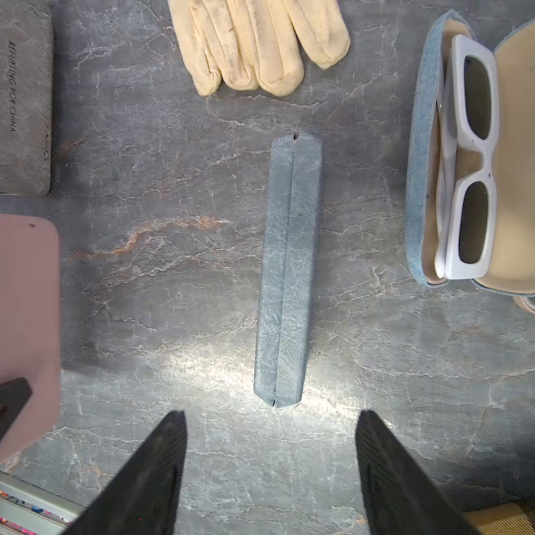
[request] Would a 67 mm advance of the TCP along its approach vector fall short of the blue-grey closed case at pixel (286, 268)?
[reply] yes
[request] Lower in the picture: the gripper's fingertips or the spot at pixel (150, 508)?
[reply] the spot at pixel (150, 508)
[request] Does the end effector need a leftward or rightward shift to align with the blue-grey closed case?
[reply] right
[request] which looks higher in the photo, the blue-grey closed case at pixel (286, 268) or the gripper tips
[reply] the blue-grey closed case at pixel (286, 268)
